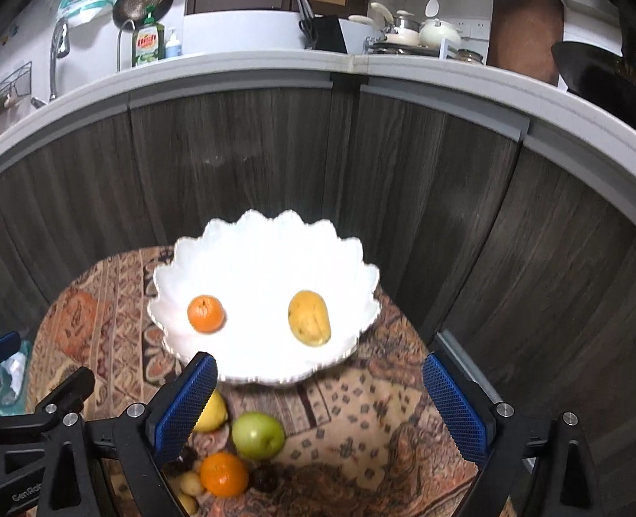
1. Hey, which is nearer the camera, the spot at [434, 372] or the spot at [216, 203]? Answer in JSON.
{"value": "spot at [434, 372]"}
2. Hey, which is nearer the camera, the spot at [127, 255] or the spot at [313, 393]? Answer in JSON.
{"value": "spot at [313, 393]"}
3. Hey, which is nearer the camera, the spot at [163, 167] or the spot at [328, 349]? Answer in JSON.
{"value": "spot at [328, 349]"}
4. What's the distance between the spot at [313, 393] and the spot at [216, 203] in centimeters? Answer in JSON.
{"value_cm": 43.5}
5. How much distance separates the camera from the spot at [423, 447] in centimeters? Answer in JSON.
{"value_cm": 21.2}
6. Give the 3D distance separating the spot at [127, 255] and the spot at [434, 372]. (Unit: centimeters) Answer in JSON.
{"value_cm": 53.0}
7. So how far is the spot at [163, 167] from the spot at [423, 447] in centimeters? Answer in JSON.
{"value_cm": 60.2}
